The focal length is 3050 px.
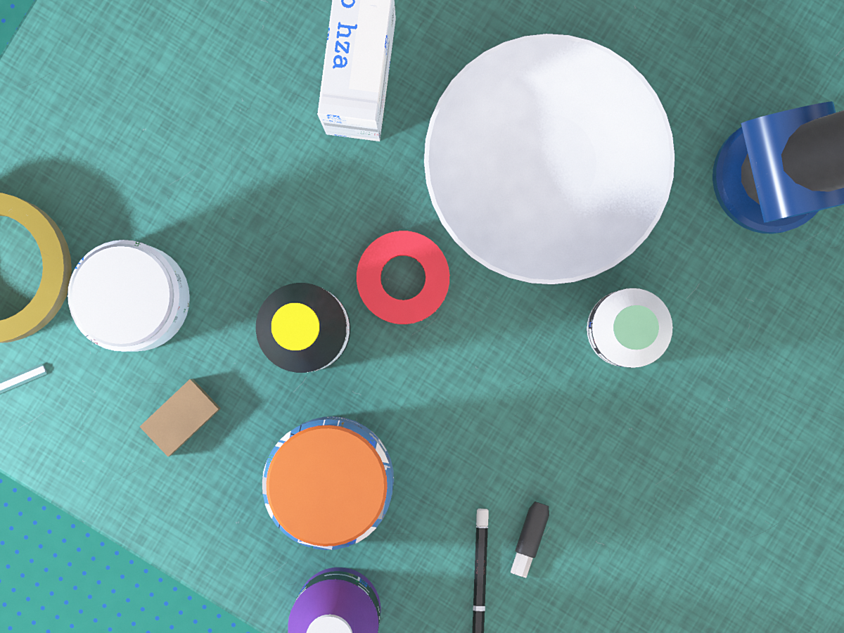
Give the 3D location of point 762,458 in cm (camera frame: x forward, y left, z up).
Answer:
(216.3, -24.2, -10.1)

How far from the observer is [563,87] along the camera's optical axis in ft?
7.07

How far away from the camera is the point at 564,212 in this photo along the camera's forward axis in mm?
2161

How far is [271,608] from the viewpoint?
85.12 inches

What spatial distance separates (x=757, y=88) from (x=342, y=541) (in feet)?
1.46

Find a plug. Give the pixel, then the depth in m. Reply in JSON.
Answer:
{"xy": [530, 538], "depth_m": 2.149}

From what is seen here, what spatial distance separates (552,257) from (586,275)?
4.1cm

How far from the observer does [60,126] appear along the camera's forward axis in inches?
85.27

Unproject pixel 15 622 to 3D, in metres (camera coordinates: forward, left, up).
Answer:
(3.059, 0.408, -0.307)

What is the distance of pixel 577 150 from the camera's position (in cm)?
216.2

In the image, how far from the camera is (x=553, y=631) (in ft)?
7.09

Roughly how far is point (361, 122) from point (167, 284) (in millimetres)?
176

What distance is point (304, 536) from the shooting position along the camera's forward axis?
2040 millimetres

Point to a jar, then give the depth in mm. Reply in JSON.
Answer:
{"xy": [328, 483], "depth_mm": 2041}

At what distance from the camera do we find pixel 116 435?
216.3 centimetres

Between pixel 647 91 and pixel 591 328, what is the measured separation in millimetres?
168
